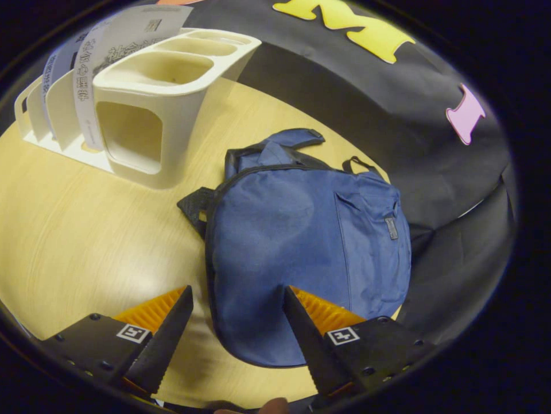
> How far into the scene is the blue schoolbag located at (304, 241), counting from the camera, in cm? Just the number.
20.7
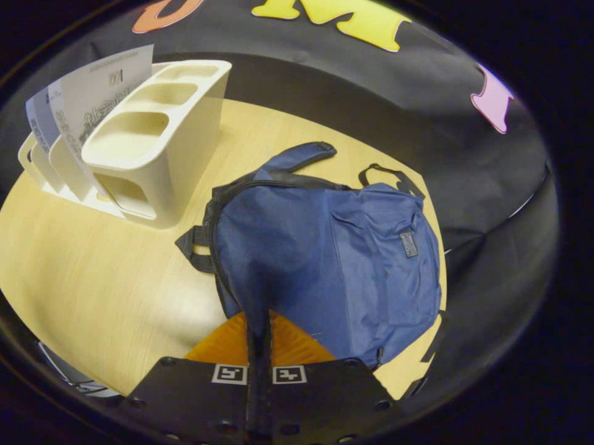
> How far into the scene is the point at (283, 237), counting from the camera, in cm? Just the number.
24.8
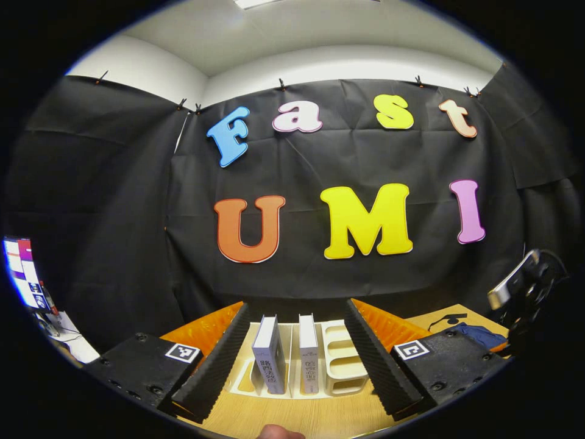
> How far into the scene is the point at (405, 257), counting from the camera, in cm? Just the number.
61.5
